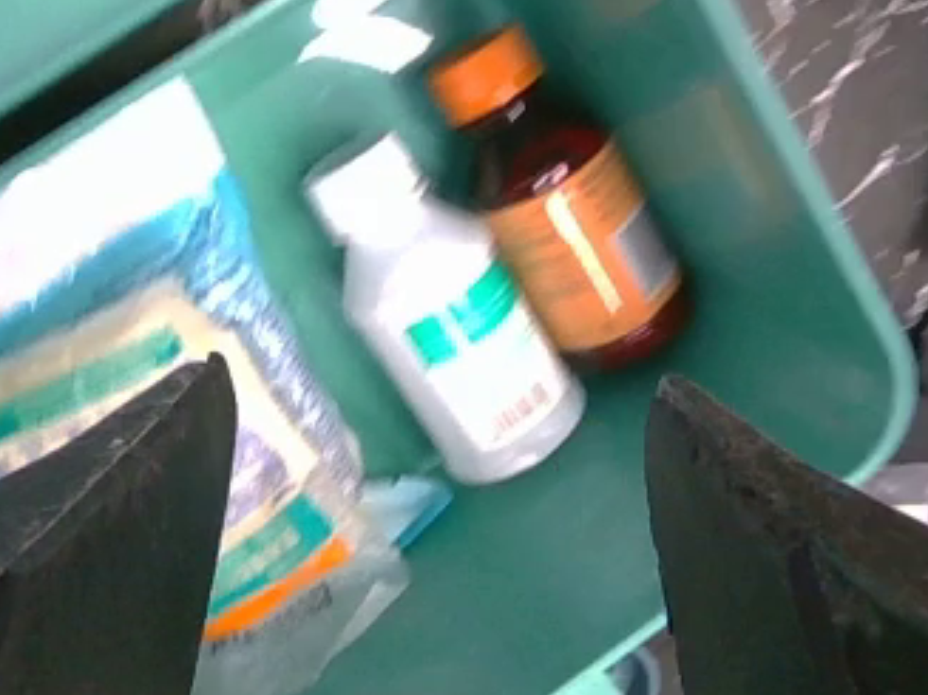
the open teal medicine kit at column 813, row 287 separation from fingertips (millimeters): 141
